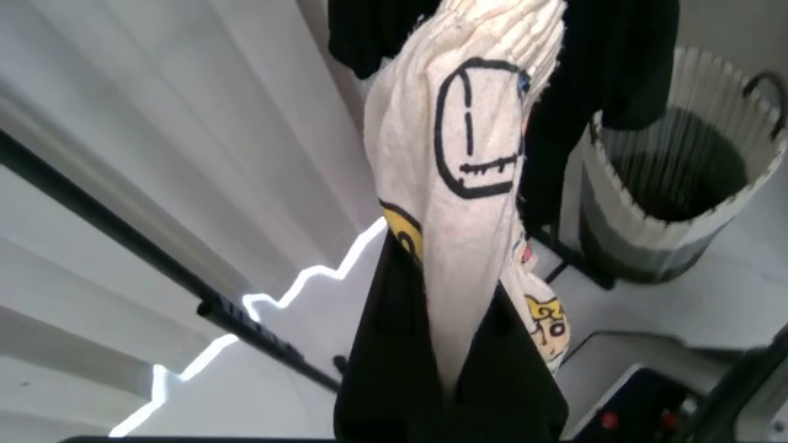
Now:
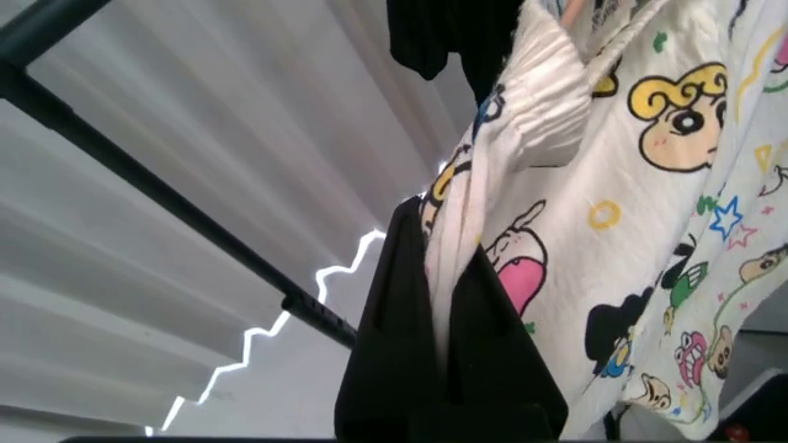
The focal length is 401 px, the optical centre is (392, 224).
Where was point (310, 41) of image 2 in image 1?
[242, 25]
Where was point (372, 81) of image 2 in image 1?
[305, 75]
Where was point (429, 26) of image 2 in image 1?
[367, 30]
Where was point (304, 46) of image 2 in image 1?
[235, 29]
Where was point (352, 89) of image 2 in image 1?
[283, 80]
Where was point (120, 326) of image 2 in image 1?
out of view
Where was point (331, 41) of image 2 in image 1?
[264, 28]
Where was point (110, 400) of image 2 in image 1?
out of view
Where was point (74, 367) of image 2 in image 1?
out of view
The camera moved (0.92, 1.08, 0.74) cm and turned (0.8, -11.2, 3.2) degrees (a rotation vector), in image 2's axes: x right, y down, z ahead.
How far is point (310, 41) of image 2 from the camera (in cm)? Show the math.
Same point in image 1: (242, 25)
Lens distortion: small
With the camera's turn undone = (242, 25) rotated by (-0.8, 11.2, -3.2) degrees = (317, 48)
Disparity in x = 317 - 310 = 7 px, too small to triangulate
Estimated depth ~ 82.6 cm
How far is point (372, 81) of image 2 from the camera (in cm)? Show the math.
Same point in image 1: (305, 75)
Lens distortion: small
With the camera's turn undone = (305, 75) rotated by (-0.8, 11.2, -3.2) degrees = (377, 88)
Disparity in y = 88 - 81 = 7 px, too small to triangulate
Estimated depth ~ 94.2 cm
